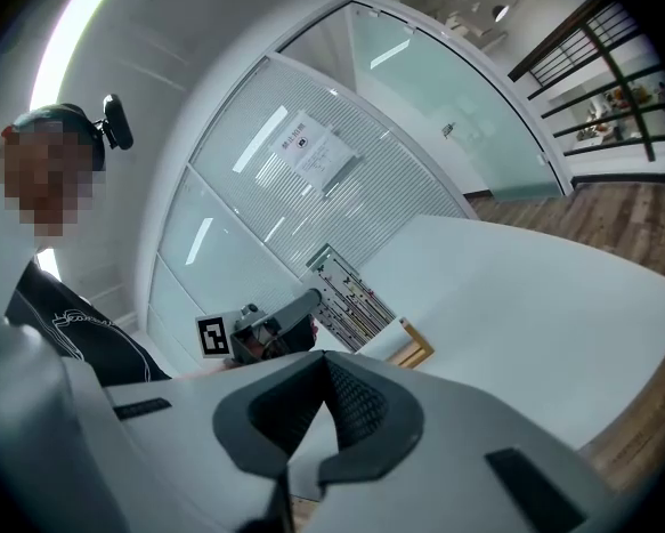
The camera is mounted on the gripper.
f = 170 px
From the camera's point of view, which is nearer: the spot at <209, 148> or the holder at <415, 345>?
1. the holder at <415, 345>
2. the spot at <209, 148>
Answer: 1
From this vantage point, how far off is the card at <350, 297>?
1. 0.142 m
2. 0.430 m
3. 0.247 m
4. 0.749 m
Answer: 3
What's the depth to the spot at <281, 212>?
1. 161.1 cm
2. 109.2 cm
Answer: 2
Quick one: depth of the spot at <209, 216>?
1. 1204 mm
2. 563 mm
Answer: 1
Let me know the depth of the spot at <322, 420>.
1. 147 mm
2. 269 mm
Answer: 2
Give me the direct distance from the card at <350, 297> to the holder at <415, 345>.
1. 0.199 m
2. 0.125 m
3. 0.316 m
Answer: 2
